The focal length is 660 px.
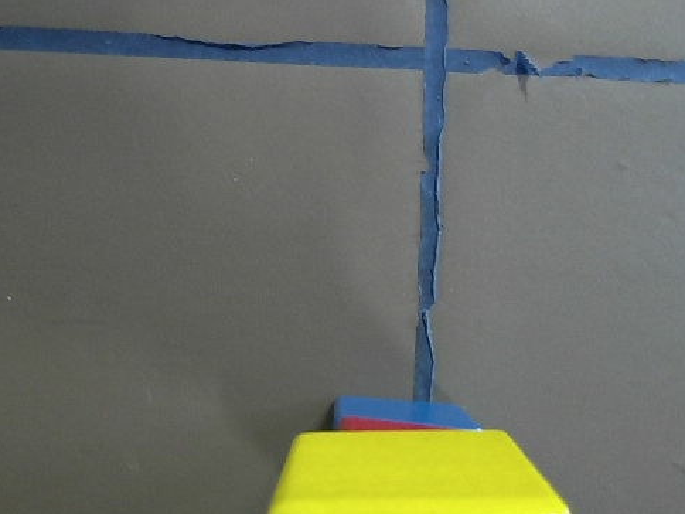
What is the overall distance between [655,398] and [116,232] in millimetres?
231

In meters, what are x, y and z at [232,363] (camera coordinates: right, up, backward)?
(-0.044, -0.043, -0.267)

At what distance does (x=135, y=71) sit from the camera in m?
0.272

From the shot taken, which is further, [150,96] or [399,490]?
[150,96]

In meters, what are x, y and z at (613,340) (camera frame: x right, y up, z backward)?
(0.112, -0.034, -0.270)

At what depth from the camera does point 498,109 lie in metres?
0.273

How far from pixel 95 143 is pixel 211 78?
54mm

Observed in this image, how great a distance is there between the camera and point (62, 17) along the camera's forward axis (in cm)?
27.3

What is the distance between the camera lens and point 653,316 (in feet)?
0.887

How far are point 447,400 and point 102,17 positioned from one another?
21.1 cm

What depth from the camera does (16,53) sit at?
27.2 centimetres

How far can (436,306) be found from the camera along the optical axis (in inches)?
10.59

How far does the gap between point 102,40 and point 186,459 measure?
0.570ft

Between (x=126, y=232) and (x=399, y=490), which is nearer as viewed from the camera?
(x=399, y=490)

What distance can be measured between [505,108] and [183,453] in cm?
19.3

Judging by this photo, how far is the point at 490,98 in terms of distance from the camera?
274 millimetres

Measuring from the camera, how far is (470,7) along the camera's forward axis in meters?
0.275

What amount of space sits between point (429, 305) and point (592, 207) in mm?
80

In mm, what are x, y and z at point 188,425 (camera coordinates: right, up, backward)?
(-61, -67, -265)

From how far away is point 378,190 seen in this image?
271mm

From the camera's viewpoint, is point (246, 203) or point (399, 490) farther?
point (246, 203)
